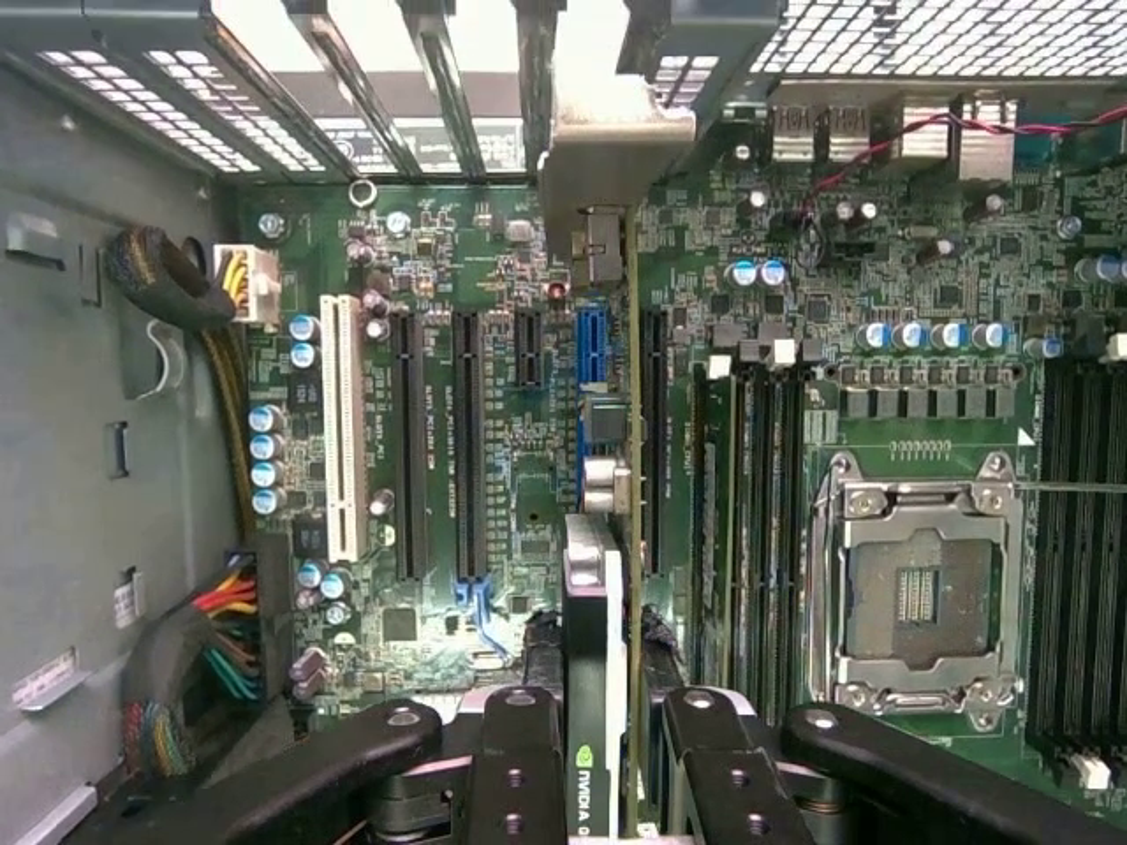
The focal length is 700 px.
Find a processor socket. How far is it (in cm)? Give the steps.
Position in the image: (913, 588)
Edge pixels: (911, 712), (916, 481)
Size in the image = √((916 - 911)² + (712 - 481)²) = 231 px
True size ≈ 8.3 cm
Depth = focal length × true size / size in the image = 700 × 8.3 / 231 = 25.2 cm
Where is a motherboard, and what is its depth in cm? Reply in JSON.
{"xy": [858, 344], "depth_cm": 23.7}
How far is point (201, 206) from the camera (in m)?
0.214
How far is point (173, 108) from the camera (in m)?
0.162
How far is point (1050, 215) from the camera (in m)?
0.237
